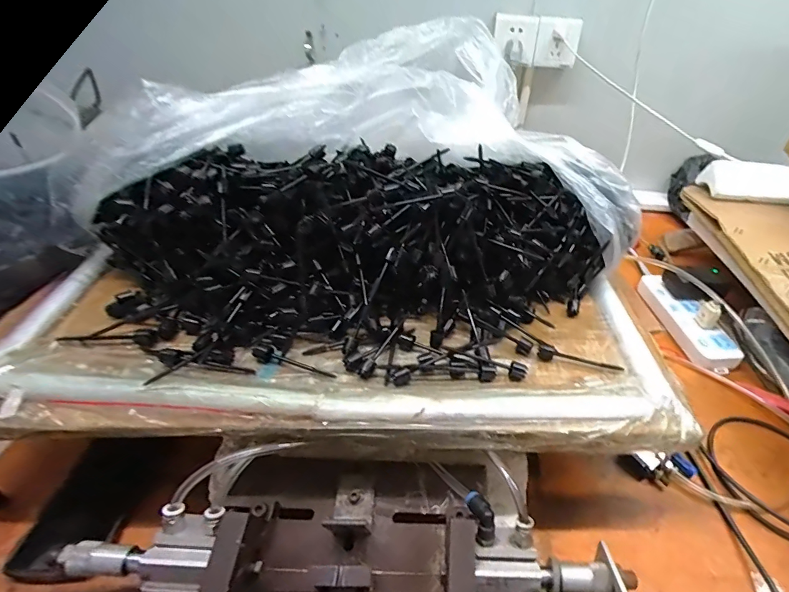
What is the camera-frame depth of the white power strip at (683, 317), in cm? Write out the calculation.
Edges: (643, 275), (728, 374)
Real size across the view ≈ 21.6 cm
Size in the image = √((728 − 643)² + (374 − 275)²) = 130 px
Focal length ≈ 420 px
Depth = focal length × real size / size in the image = 420 × 21.6 / 130 = 69.8 cm
